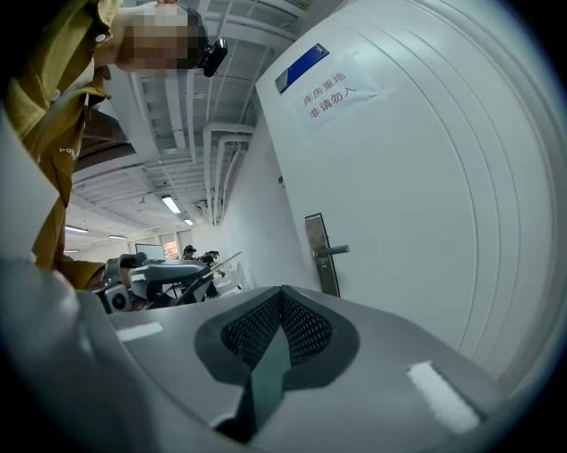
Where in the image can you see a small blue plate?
(305, 67)

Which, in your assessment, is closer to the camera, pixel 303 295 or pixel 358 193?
pixel 303 295

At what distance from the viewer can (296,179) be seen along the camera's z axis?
0.514 metres

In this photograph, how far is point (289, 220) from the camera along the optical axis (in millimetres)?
1050

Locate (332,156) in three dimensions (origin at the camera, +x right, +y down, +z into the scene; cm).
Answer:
(15.9, -22.6, 39.6)

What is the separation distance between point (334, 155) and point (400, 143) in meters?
0.199

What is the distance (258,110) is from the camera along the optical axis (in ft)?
3.589

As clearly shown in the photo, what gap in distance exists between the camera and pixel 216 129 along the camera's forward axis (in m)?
1.066

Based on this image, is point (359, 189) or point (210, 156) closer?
point (359, 189)

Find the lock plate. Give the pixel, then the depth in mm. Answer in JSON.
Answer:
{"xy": [318, 252], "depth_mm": 481}

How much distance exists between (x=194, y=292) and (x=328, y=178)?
452mm

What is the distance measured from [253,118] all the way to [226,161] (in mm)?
859

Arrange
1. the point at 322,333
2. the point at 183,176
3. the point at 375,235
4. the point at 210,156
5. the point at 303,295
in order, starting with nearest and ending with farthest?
the point at 322,333, the point at 303,295, the point at 375,235, the point at 210,156, the point at 183,176

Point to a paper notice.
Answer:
(336, 91)

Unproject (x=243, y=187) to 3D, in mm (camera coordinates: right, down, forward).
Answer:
(-591, -570, 1920)

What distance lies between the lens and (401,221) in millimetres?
291

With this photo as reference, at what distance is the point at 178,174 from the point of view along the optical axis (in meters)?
1.858

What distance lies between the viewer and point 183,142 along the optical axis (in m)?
1.142

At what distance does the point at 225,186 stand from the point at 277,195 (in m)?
1.670

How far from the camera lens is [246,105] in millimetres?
1018
